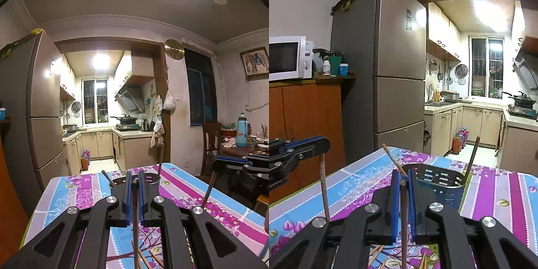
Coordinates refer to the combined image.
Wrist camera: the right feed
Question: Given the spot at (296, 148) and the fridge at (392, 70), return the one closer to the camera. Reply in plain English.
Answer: The spot at (296, 148) is closer.

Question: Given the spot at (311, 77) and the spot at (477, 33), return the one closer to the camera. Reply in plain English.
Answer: The spot at (311, 77) is closer.

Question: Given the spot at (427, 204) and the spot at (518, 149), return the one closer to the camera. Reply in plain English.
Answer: The spot at (427, 204) is closer.

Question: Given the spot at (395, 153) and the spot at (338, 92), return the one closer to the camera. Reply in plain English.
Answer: The spot at (395, 153) is closer.

